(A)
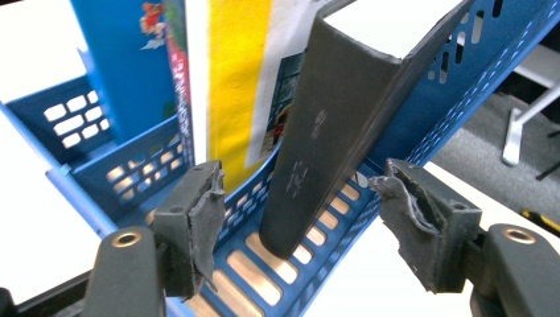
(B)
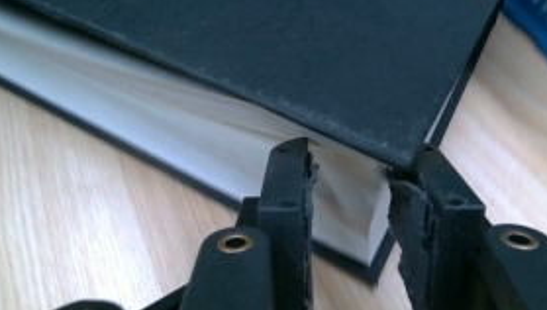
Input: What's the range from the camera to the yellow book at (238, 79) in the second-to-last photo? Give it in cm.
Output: 17.2 cm
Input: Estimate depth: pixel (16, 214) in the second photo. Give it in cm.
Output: 15.5 cm
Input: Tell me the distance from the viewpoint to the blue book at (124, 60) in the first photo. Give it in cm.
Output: 21.4 cm
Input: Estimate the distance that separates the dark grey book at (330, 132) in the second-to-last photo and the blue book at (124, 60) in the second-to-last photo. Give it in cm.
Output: 17.3 cm
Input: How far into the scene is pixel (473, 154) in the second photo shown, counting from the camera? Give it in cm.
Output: 15.4 cm
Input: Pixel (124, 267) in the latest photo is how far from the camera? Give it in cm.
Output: 14.2 cm
